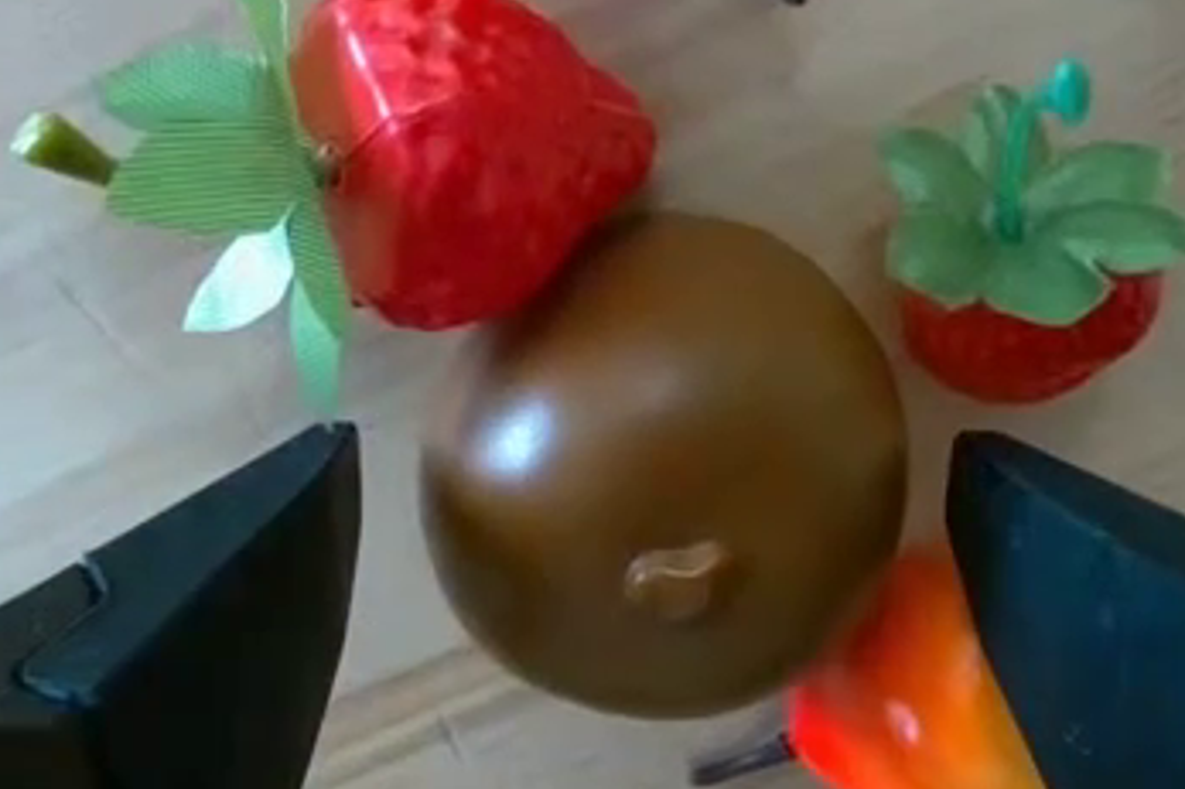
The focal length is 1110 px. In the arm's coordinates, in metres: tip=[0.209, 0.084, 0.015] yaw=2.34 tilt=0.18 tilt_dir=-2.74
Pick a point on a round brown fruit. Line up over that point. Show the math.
Round brown fruit: at (664, 462)
Where the gripper would land: (651, 492)
Error right in the image ≈ -0.001 m
Error up in the image ≈ 0.008 m
Image right, in the arm's axes = (cos(yaw), sin(yaw)) = (cos(2.34), sin(2.34)) = (-0.696, 0.718)
Image up, in the arm's axes = (-sin(yaw), cos(yaw)) = (-0.718, -0.696)
Move = error right × image right + error up × image up = -0.001 × (-0.696, 0.718) + 0.008 × (-0.718, -0.696) = (-0.005, -0.006) m
New position = tip + move = (0.209, 0.084) + (-0.005, -0.006) = (0.204, 0.078) m
Length of the move = √((-0.005)² + (-0.006)²) = 0.008 m
Lined up before the move (within 0.02 m)? 0.008 < 0.02, so yes
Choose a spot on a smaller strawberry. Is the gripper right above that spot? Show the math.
Smaller strawberry: at (1022, 274)
Where the gripper would land: (651, 492)
Error right in the image ≈ 0.033 m
Error up in the image ≈ 0.022 m
Image right, in the arm's axes = (cos(yaw), sin(yaw)) = (cos(2.34), sin(2.34)) = (-0.696, 0.718)
Image up, in the arm's axes = (-sin(yaw), cos(yaw)) = (-0.718, -0.696)
Move = error right × image right + error up × image up = 0.033 × (-0.696, 0.718) + 0.022 × (-0.718, -0.696) = (-0.039, 0.008) m
New position = tip + move = (0.209, 0.084) + (-0.039, 0.008) = (0.170, 0.092) m
Length of the move = √((-0.039)² + 0.008²) = 0.040 m
Lined up (within 0.02 m)? 0.040 ≥ 0.02, so no
